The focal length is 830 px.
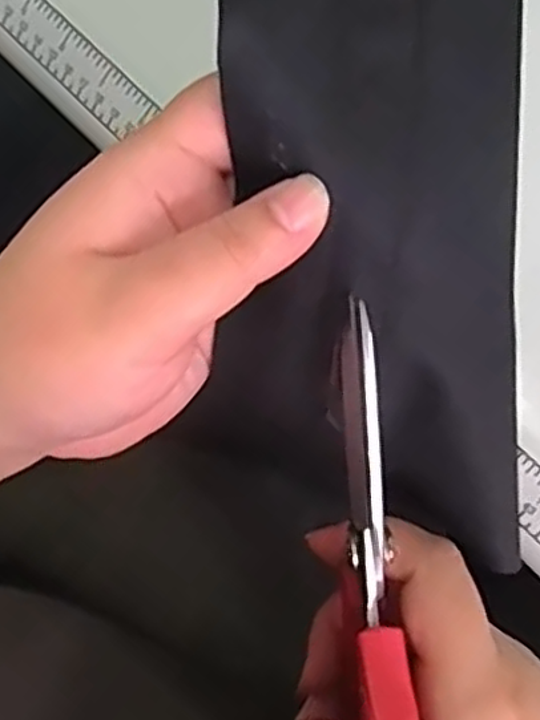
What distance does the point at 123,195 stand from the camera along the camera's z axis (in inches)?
7.88

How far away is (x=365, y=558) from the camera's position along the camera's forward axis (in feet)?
0.732

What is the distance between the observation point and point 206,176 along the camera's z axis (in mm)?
209

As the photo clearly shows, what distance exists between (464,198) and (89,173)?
0.095m

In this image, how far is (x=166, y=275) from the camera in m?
0.193

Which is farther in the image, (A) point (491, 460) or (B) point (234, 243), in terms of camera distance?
(A) point (491, 460)

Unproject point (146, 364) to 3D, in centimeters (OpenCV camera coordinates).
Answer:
(-2.9, 0.1, 20.0)

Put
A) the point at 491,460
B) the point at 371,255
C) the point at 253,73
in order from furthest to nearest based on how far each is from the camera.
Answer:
the point at 491,460
the point at 371,255
the point at 253,73

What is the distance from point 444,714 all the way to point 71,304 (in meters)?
0.142

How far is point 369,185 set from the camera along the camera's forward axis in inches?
7.87

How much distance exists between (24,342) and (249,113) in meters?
0.076

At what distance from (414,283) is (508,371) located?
4.6 centimetres

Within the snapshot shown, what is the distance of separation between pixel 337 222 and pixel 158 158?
46 millimetres

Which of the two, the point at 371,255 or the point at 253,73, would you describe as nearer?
the point at 253,73

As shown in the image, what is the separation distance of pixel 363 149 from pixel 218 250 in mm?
43

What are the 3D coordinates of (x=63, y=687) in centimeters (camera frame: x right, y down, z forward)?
(-5.7, 9.1, 23.6)

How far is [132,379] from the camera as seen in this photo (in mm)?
201

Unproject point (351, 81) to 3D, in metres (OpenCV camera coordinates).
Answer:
(0.019, -0.065, 0.190)

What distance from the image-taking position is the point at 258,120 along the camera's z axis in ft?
0.632

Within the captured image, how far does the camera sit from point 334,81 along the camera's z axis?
0.189 metres

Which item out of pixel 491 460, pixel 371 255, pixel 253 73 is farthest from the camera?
pixel 491 460

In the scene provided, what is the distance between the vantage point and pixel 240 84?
0.189 metres

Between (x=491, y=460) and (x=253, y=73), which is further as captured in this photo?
(x=491, y=460)
